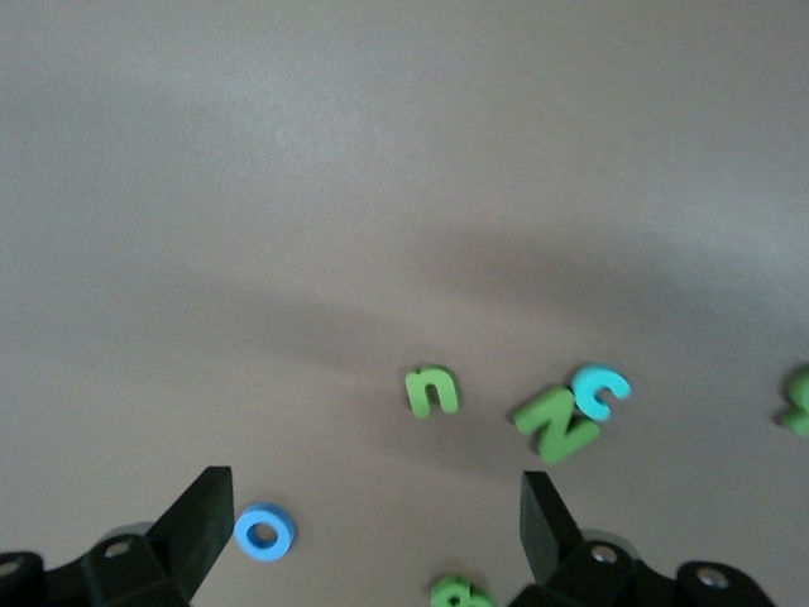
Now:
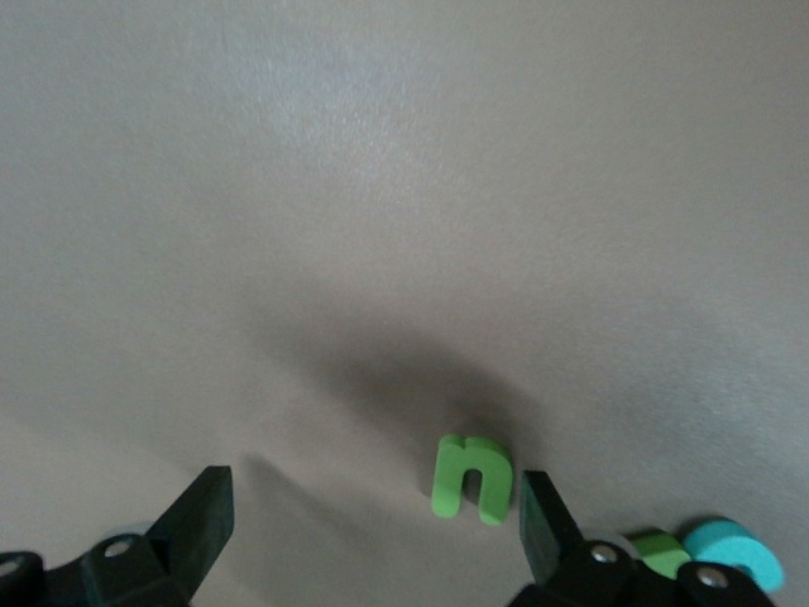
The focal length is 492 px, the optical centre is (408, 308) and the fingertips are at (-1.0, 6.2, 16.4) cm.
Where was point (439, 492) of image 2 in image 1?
[414, 403]
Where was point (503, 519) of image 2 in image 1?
[457, 409]
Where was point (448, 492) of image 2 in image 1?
[419, 402]
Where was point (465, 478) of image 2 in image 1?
[426, 391]
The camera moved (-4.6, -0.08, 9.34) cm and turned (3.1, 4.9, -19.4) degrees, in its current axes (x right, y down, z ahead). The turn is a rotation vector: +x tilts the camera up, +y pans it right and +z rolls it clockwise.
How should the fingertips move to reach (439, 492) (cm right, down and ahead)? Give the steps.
Same point in image 1: (414, 403)
Lens distortion: small
Without the rotation = (414, 403) rotated by (-3.1, -4.9, 19.4) degrees = (335, 420)
Parallax in x = 335 - 439 = -104 px
Pixels from centre = 335 - 408 = -73 px
Depth = (focal length * move right - pixels from centre * move ahead) / parallax = (492 * (-4.6) - (-73) * 9.34) / (-104) = (-2263.2 - (-681.82)) / (-104) = -1581.38 / (-104) = 15.2 cm
Right of the camera = (x - centre x) * depth / focal length = (439 - 408) * 15.2 / 492 = 1.0 cm
Down from the camera = (y - centre y) * depth / focal length = (492 - 308) * 15.2 / 492 = 5.7 cm
Offset = (right, down, depth) - fingertips = (1.0, 5.7, 15.2) - (-1.0, 6.2, 16.4) = (2.0, -0.5, -1.2) cm
Between the fingers? maybe
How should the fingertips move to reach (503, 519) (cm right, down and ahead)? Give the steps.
Same point in image 1: (457, 409)
Lens distortion: small
Without the rotation = (457, 409) rotated by (-3.1, -4.9, 19.4) degrees = (375, 440)
Parallax in x = 375 - 503 = -128 px
Pixels from centre = 375 - 408 = -33 px
Depth = (focal length * move right - pixels from centre * move ahead) / parallax = (492 * (-4.6) - (-33) * 9.34) / (-128) = (-2263.2 - (-308.22)) / (-128) = -1954.98 / (-128) = 15.3 cm
Right of the camera = (x - centre x) * depth / focal length = (503 - 408) * 15.3 / 492 = 3.0 cm
Down from the camera = (y - centre y) * depth / focal length = (519 - 308) * 15.3 / 492 = 6.6 cm
Offset = (right, down, depth) - fingertips = (3.0, 6.6, 15.3) - (-1.0, 6.2, 16.4) = (4.0, 0.4, -1.1) cm
Between the fingers? maybe
